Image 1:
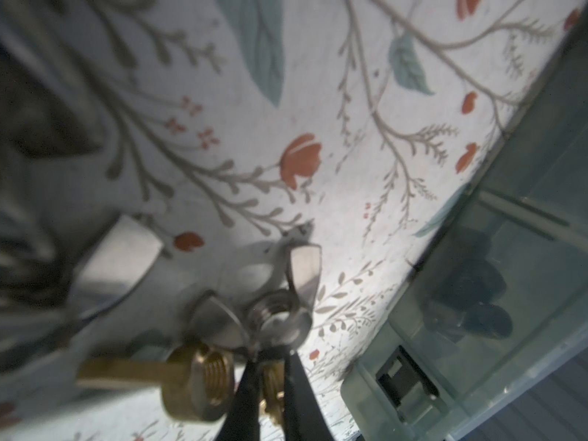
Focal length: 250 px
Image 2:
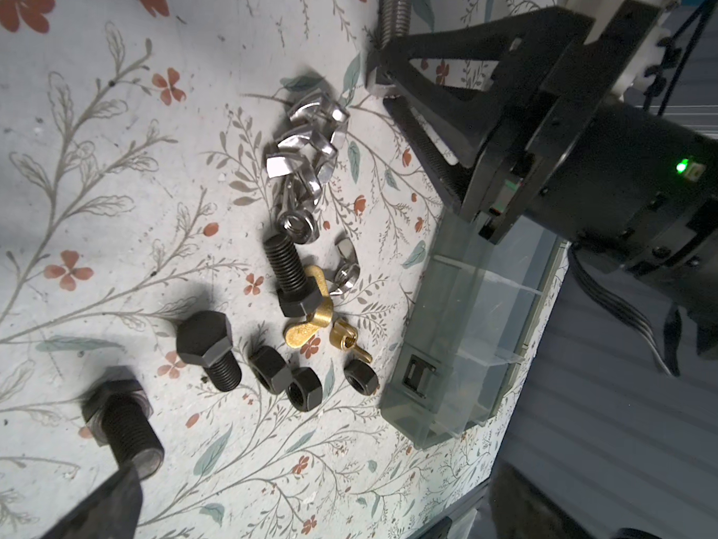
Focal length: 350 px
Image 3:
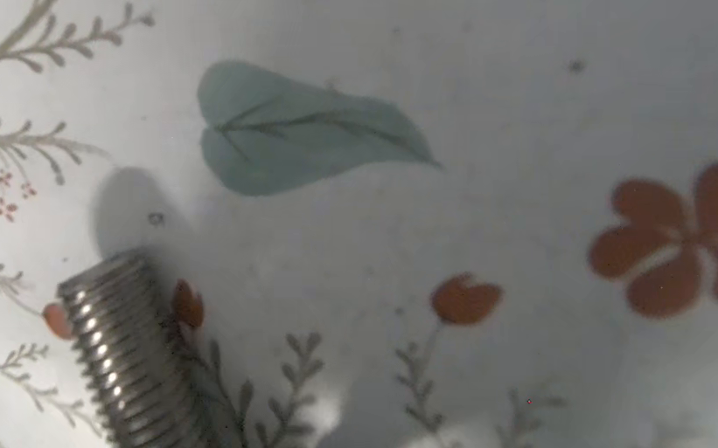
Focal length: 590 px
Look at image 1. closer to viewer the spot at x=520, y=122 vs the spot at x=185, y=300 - the spot at x=185, y=300
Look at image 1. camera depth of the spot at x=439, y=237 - 127 mm
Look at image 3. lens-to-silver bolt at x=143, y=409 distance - 87 mm
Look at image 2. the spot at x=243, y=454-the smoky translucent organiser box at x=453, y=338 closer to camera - the spot at x=243, y=454
